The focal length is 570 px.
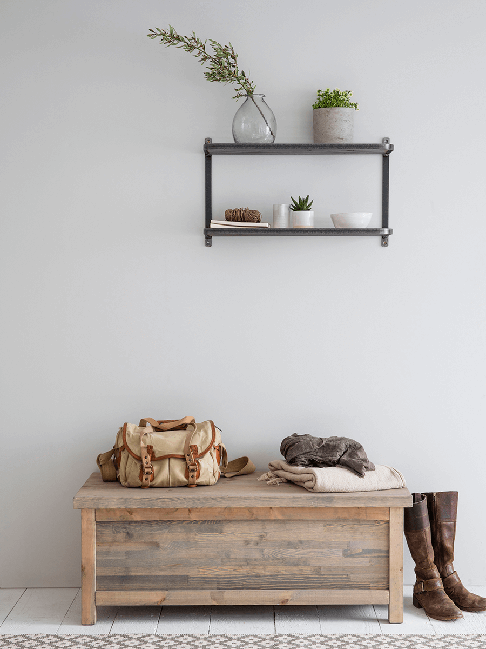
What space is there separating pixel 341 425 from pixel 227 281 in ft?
2.52

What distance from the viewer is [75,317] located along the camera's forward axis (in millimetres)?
2391

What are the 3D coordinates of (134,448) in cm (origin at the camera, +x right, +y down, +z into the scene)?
(-39, 45, 208)

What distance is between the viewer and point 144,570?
2.03 meters

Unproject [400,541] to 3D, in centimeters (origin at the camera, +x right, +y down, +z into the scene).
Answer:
(55, 76, 202)

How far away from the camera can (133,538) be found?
2027 mm

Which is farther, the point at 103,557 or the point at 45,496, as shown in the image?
the point at 45,496

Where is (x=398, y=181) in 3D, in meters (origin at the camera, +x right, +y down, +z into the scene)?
(0.65, -0.59, 2.39)

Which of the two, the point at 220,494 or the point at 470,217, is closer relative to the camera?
the point at 220,494

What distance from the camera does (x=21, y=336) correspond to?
7.82 feet

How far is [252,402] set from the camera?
241 centimetres

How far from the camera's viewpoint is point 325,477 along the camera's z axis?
2.03m

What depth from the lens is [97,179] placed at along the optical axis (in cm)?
238

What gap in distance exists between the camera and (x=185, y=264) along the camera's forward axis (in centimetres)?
239

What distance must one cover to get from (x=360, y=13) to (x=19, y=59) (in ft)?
4.64

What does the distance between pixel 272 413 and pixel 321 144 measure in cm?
110

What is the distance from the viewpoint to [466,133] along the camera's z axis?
2387mm

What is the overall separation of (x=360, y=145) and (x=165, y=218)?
836 mm

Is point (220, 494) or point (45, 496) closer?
point (220, 494)

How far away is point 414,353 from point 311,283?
1.72 feet

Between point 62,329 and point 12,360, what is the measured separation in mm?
244
